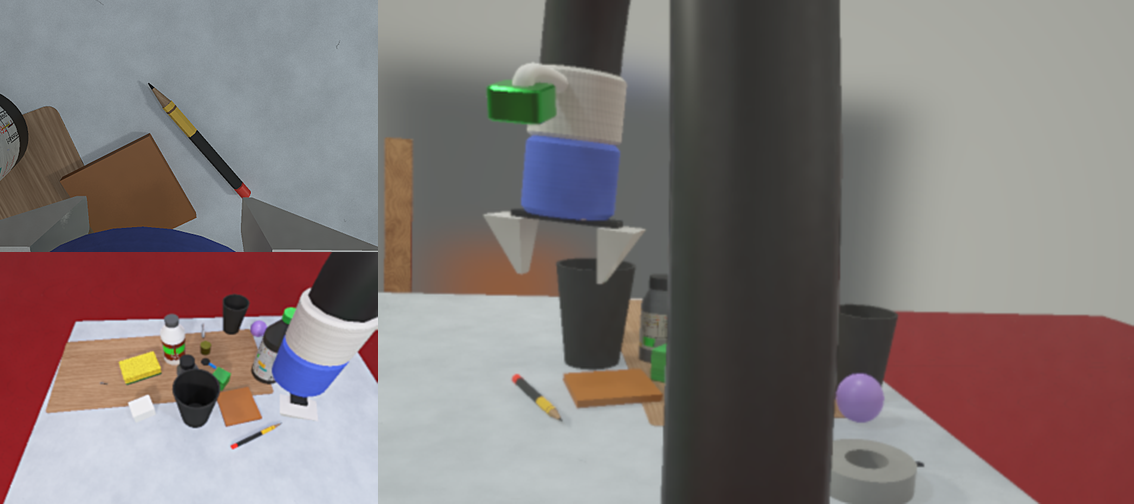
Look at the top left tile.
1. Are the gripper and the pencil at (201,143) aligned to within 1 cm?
no
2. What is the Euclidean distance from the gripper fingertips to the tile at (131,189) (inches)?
4.9 in in a straight line.
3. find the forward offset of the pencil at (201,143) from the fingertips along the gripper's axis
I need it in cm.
10.9 cm along the approach axis.
